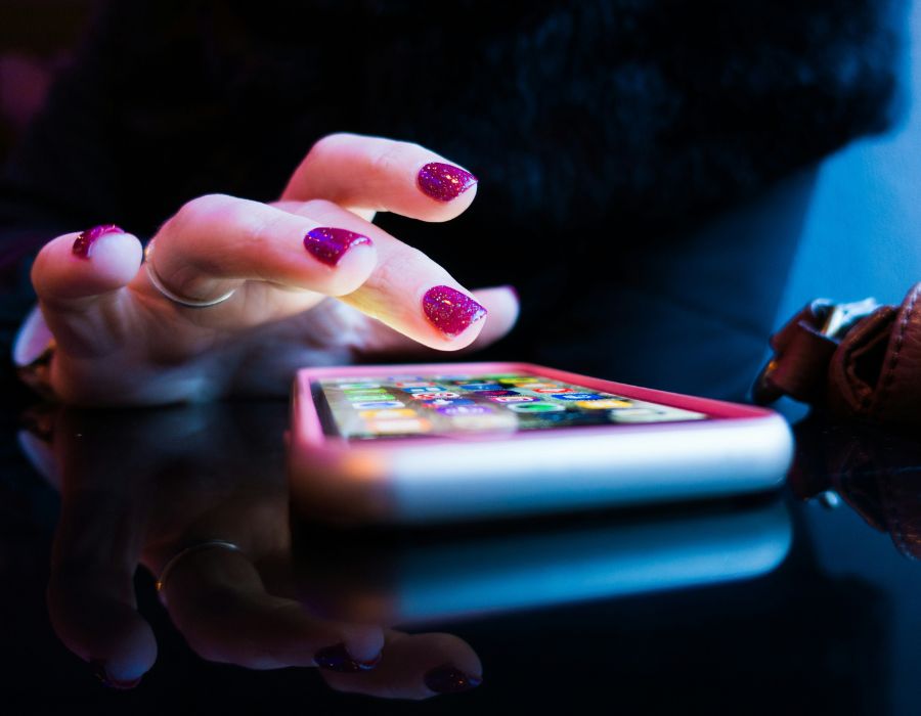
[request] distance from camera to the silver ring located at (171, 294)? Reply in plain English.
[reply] The depth is 20.1 centimetres.
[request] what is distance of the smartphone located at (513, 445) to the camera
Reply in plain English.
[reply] I'd estimate 12.5 centimetres.
